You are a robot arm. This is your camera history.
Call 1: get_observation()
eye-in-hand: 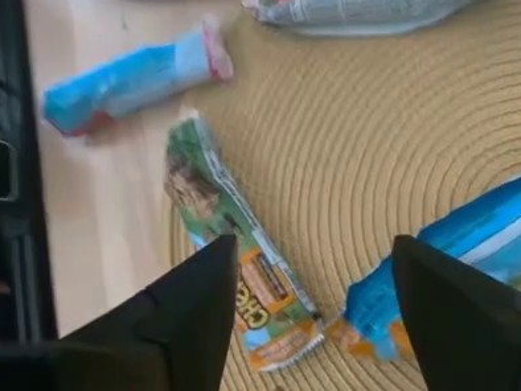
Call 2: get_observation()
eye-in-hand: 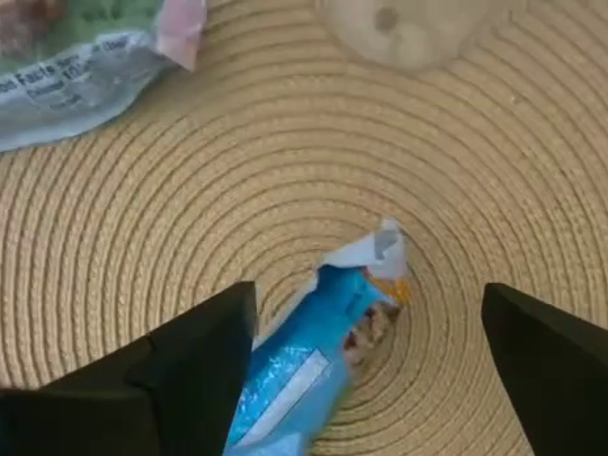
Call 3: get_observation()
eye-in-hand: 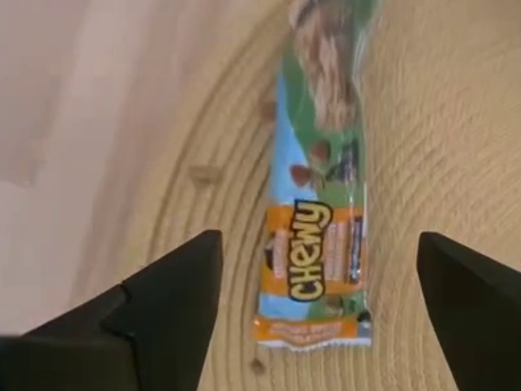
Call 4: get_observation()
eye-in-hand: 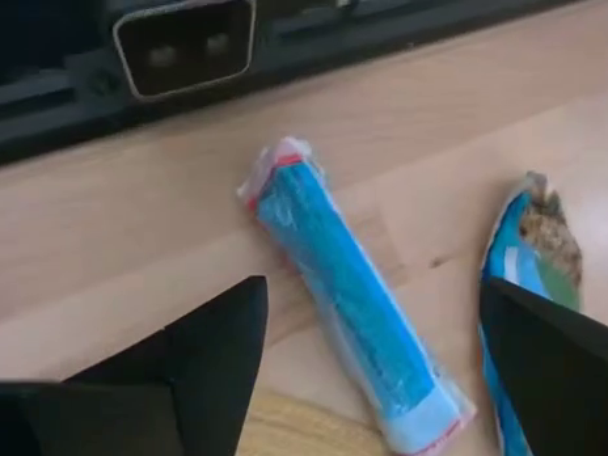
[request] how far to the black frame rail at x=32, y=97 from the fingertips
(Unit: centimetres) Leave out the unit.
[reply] 13.7
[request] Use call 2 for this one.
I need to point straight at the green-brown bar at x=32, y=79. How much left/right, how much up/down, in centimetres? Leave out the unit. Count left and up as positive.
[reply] [+9.3, +5.5]
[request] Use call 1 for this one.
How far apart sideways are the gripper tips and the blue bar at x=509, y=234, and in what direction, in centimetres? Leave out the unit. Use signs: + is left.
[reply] -6.8
